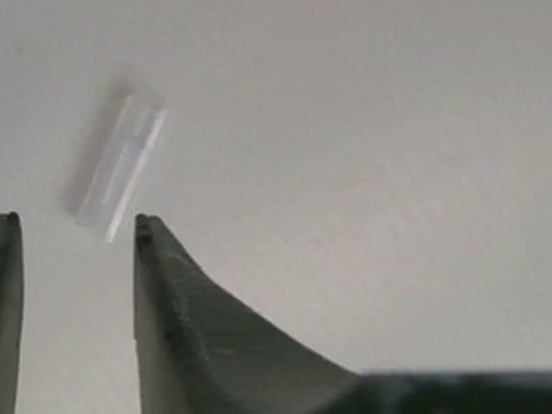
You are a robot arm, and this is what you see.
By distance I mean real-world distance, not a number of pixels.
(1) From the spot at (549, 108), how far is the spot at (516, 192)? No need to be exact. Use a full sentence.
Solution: The distance of the spot at (549, 108) from the spot at (516, 192) is about 26 millimeters.
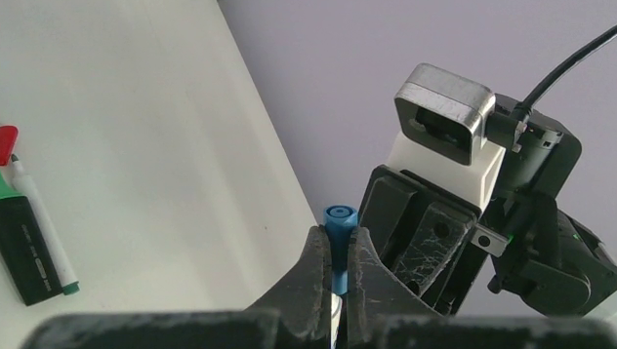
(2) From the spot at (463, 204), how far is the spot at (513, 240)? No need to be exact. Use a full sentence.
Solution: The distance of the spot at (463, 204) from the spot at (513, 240) is about 97 millimeters.
